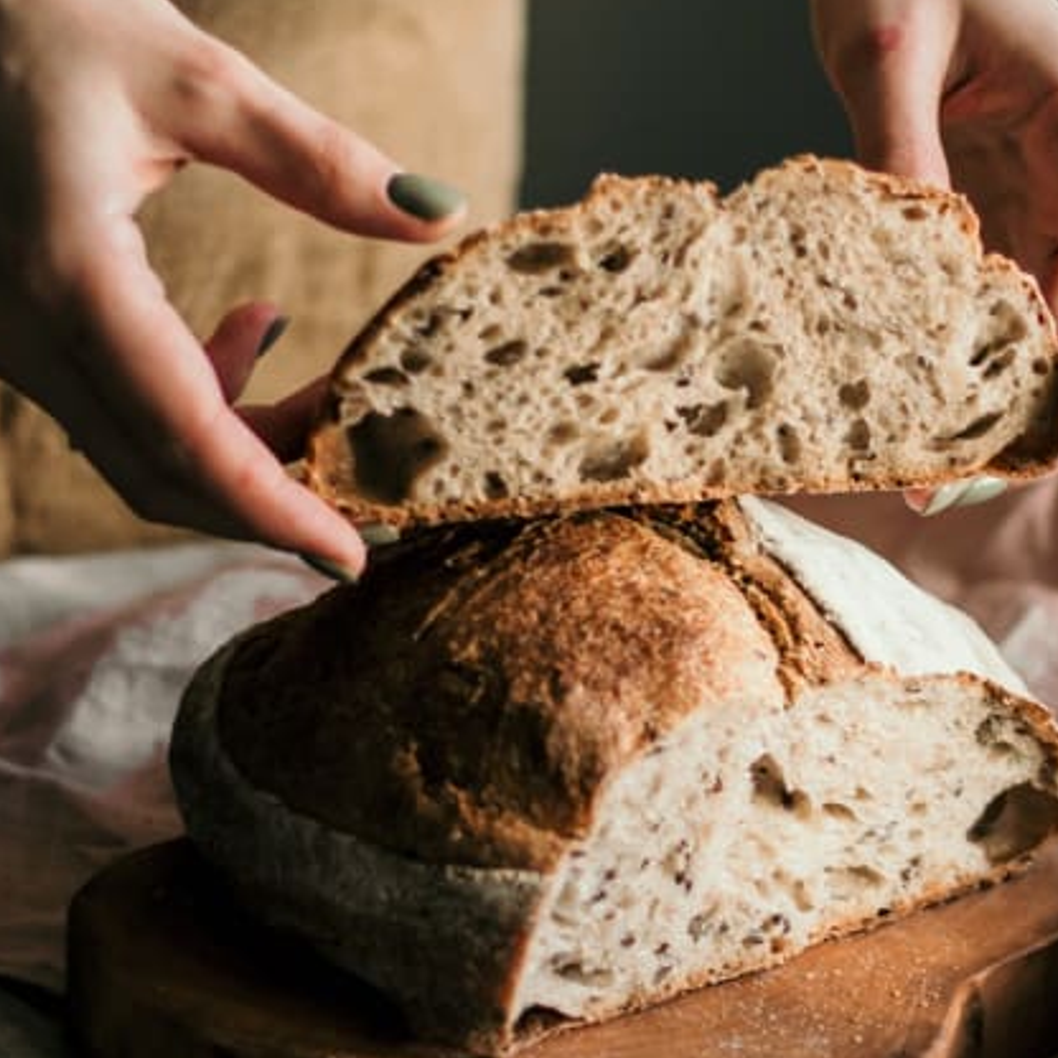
Judging by eye, the point at x=804, y=906 is 687 millimeters from the camera.
The loaf of bread near x=606, y=759 sits 632 millimeters from the camera.
From the lens, the point at x=334, y=853 is about 646 millimeters away.
The distance from the camera to the point at x=364, y=413 is 633 millimeters.
A straight line from the point at x=334, y=853 to the loaf of bread near x=606, y=759 would be 61 millimeters long.
The segment joining the point at x=804, y=906 and the point at x=509, y=479 has a length of 117 millimeters.
The point at x=509, y=479 lies at roughly 651 millimeters from the camera.
